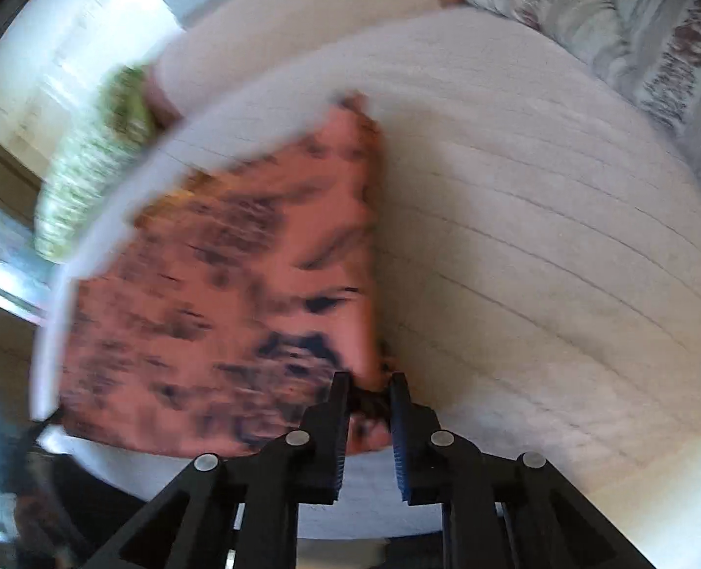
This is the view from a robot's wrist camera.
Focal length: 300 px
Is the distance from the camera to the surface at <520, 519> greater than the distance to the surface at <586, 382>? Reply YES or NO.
NO.
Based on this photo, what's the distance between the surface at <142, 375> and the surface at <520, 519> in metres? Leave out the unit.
0.245
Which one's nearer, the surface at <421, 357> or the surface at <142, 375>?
surface at <421, 357>
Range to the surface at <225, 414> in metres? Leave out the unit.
0.143
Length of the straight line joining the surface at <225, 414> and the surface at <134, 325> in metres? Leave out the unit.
0.144
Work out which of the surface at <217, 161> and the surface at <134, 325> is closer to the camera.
surface at <134, 325>
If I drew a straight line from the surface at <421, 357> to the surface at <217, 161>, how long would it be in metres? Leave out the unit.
0.349
